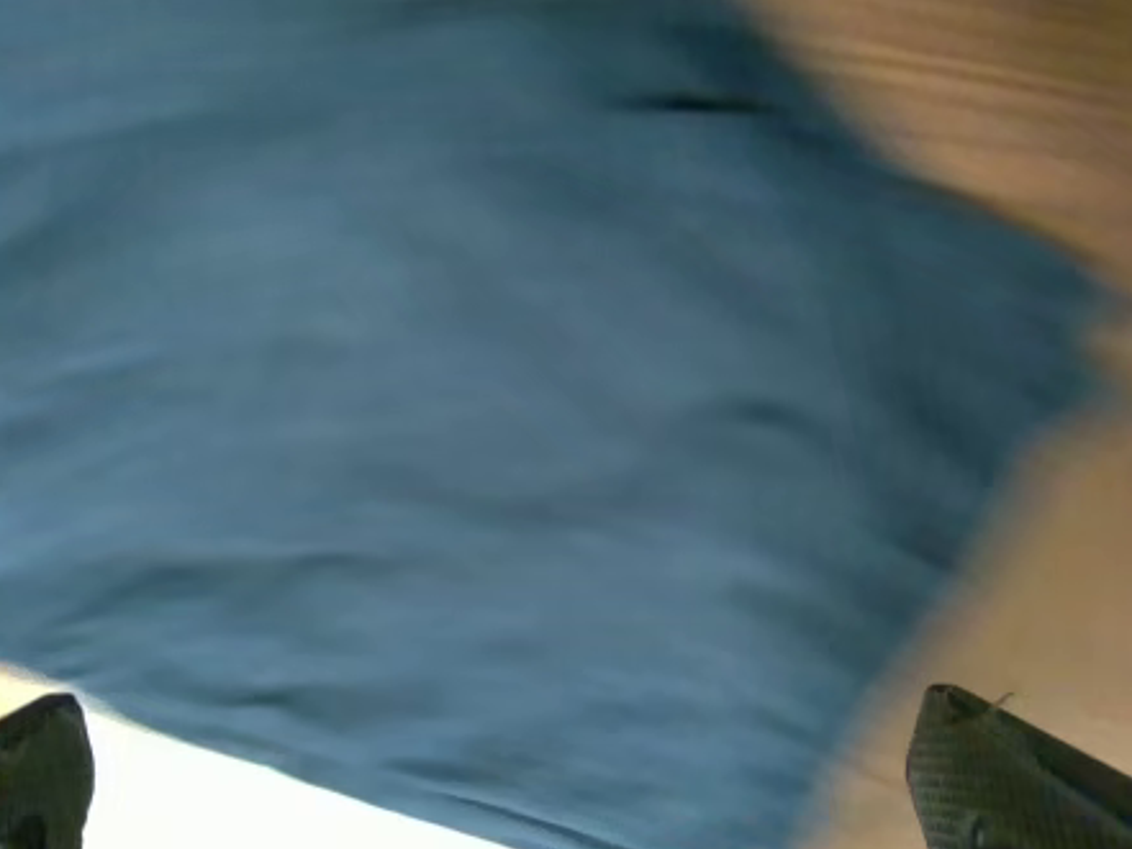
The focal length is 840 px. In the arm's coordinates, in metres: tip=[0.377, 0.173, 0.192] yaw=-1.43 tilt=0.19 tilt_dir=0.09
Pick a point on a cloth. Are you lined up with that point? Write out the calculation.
Cloth: at (365, 365)
Spot straight below the gripper: (490, 416)
Offset right in the image ≈ -0.044 m
Offset up in the image ≈ 0.017 m
Image right, in the arm's axes = (cos(yaw), sin(yaw)) = (cos(-1.43), sin(-1.43)) = (0.140, -0.990)
Image up, in the arm's axes = (-sin(yaw), cos(yaw)) = (0.990, 0.140)
Move = offset right · image right + offset up · image up = -0.044 · (0.140, -0.990) + 0.017 · (0.990, 0.140) = (0.011, 0.046) m
New position = tip + move = (0.377, 0.173) + (0.011, 0.046) = (0.388, 0.219) m
Distance to move = √(0.011² + 0.046²) = 0.047 m
Lined up (within 0.02 m)? 0.047 ≥ 0.02, so no
